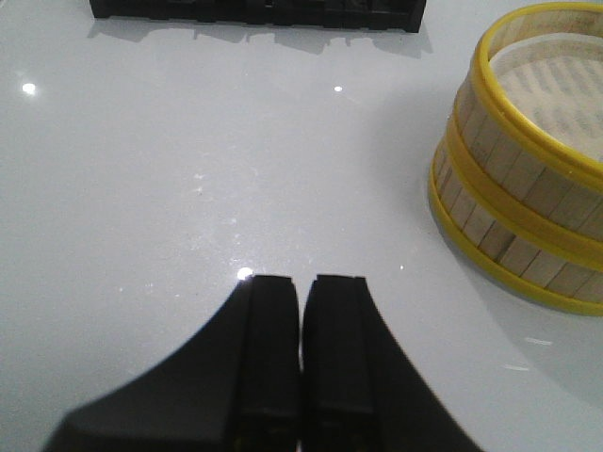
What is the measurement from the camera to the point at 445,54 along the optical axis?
0.56 metres

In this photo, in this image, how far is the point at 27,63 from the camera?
19.89 inches

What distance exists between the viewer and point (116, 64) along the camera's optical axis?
20.18 inches

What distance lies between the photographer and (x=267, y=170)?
422 millimetres

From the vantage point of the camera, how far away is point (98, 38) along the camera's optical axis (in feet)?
1.78

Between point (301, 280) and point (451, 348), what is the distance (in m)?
0.12

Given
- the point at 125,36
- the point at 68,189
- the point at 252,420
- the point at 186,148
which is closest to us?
the point at 252,420

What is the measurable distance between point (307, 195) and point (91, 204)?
0.593ft

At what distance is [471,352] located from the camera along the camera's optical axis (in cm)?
32.2

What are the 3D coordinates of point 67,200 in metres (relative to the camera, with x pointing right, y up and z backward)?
(-0.196, 0.004, -0.388)

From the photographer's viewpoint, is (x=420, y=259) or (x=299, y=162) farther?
(x=299, y=162)

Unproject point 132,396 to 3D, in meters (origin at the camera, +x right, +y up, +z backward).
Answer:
(-0.025, -0.028, -0.069)

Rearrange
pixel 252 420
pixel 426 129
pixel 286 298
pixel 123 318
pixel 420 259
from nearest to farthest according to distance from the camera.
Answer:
1. pixel 252 420
2. pixel 286 298
3. pixel 123 318
4. pixel 420 259
5. pixel 426 129

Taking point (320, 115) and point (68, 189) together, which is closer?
point (68, 189)

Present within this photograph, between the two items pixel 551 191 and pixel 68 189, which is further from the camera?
pixel 68 189

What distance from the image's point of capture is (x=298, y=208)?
0.40 meters

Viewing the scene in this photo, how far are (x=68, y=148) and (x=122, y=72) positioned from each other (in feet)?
0.40

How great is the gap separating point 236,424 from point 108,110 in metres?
0.45

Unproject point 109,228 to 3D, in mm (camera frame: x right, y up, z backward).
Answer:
(-154, -19, -372)

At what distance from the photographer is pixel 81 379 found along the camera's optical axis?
29.7 centimetres

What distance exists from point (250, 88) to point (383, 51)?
0.18m

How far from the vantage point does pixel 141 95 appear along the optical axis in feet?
1.58

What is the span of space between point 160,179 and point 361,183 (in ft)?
0.59
